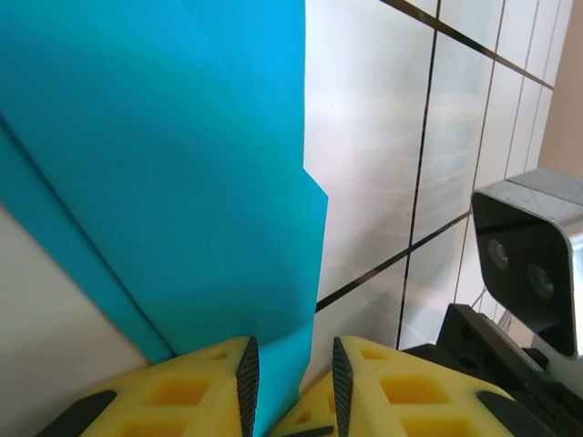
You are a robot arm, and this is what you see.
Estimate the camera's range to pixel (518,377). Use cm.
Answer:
11.7 cm
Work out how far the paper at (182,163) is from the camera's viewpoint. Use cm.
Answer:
7.0 cm
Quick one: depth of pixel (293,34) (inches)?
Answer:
3.4 in
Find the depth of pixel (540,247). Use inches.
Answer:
3.7 in
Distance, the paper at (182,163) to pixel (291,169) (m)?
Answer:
0.033 m
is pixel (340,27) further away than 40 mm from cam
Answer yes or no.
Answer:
yes
